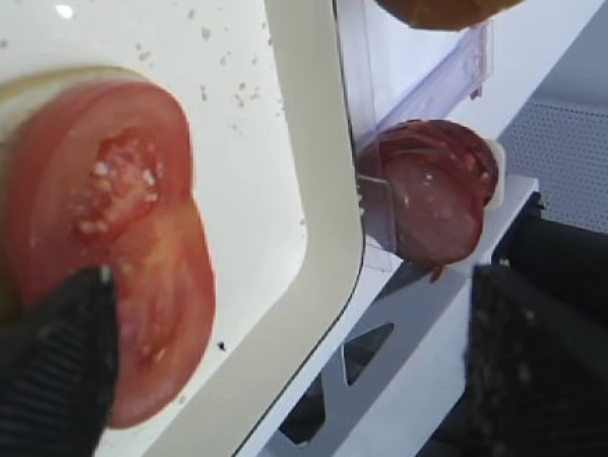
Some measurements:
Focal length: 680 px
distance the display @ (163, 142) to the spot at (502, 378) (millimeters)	Can't see any display
